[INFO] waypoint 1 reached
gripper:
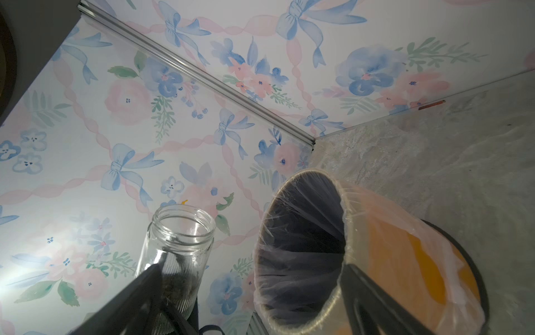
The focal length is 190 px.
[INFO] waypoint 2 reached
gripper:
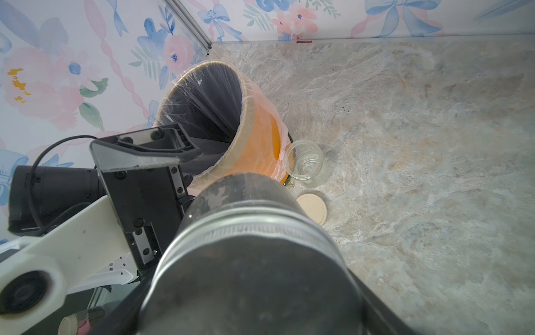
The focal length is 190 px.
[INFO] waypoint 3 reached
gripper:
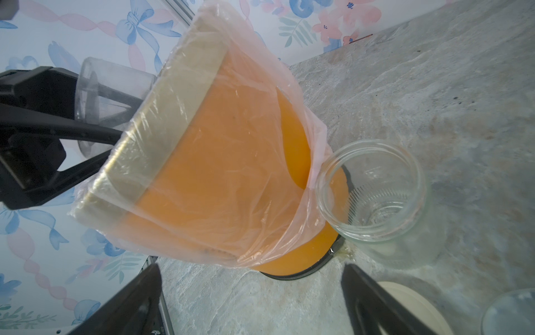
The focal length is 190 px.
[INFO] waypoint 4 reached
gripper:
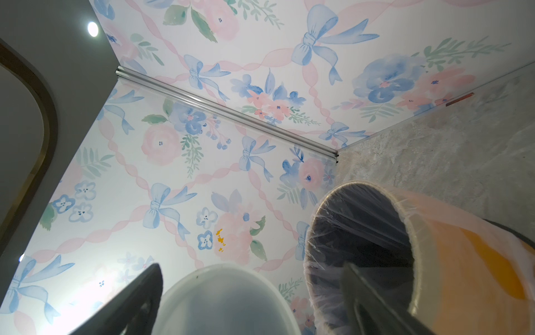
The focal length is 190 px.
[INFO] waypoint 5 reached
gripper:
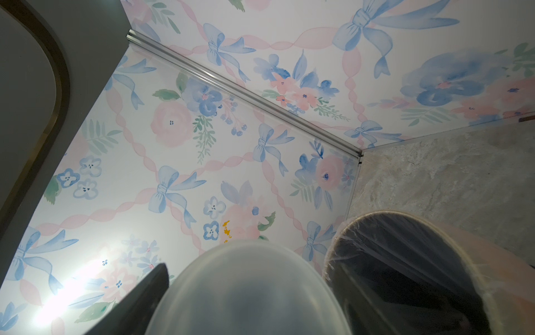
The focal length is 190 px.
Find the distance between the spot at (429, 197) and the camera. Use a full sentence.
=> The camera sees the spot at (429, 197) at a depth of 471 mm.
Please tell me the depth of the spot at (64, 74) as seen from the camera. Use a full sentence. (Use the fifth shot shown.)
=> The picture puts the spot at (64, 74) at a depth of 1572 mm.
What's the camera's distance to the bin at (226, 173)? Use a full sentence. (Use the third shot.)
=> The distance between the lens and the bin at (226, 173) is 138 mm.
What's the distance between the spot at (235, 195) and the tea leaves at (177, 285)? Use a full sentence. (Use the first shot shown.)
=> A straight line from the spot at (235, 195) to the tea leaves at (177, 285) would be 550 mm long.
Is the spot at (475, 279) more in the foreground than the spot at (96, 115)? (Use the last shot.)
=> yep
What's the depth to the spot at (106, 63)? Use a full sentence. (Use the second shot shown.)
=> The depth of the spot at (106, 63) is 583 mm.
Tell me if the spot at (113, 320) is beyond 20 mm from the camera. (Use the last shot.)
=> yep
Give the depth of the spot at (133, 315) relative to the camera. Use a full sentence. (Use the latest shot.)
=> The estimated depth of the spot at (133, 315) from the camera is 66 mm.
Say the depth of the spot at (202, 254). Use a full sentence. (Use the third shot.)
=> The spot at (202, 254) sits 187 mm from the camera.
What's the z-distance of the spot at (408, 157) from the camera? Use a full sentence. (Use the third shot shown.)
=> The spot at (408, 157) is at a depth of 140 mm.
